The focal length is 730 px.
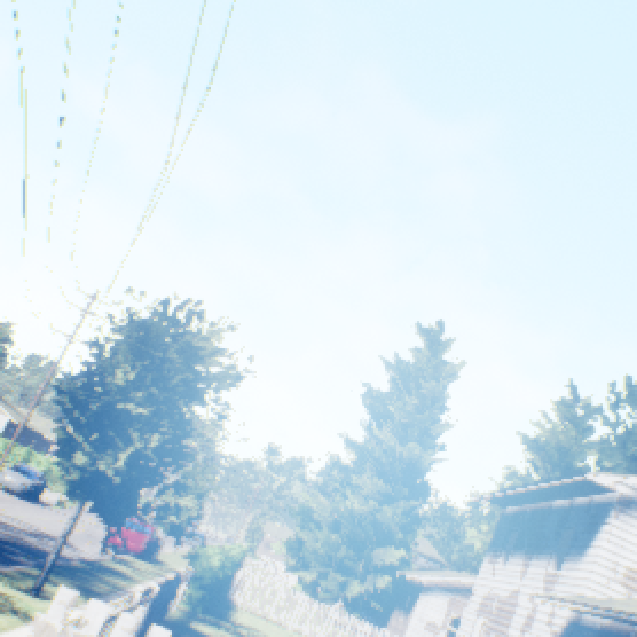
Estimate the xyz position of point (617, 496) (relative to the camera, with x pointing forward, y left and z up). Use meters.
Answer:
(19.45, -8.42, -5.06)

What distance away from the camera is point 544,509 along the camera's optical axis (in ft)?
80.2

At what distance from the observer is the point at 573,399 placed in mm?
51140

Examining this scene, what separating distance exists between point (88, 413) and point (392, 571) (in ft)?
107

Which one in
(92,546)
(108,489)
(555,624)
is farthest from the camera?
(92,546)

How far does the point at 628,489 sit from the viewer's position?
19.5 m

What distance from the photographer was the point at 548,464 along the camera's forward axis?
48625mm

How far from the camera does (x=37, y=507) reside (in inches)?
1558

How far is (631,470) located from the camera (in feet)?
119

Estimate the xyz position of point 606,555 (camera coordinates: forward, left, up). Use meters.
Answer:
(18.93, -7.94, -6.59)

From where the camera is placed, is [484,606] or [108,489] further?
[484,606]

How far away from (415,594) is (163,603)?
1027 inches

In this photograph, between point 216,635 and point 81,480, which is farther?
point 216,635

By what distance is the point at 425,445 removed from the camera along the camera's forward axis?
4894 cm

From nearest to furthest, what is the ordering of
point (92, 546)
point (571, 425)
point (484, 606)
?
point (484, 606) < point (92, 546) < point (571, 425)

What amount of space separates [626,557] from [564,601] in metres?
3.46

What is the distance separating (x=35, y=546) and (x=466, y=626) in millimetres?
15728

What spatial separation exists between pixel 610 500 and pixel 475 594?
988 centimetres

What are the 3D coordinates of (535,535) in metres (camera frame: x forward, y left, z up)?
(24.17, -7.56, -7.62)

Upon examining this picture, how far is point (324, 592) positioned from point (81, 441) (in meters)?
36.3

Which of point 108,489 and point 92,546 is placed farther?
point 92,546

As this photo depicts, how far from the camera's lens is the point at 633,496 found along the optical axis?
19483 millimetres

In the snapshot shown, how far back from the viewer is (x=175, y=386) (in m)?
16.4
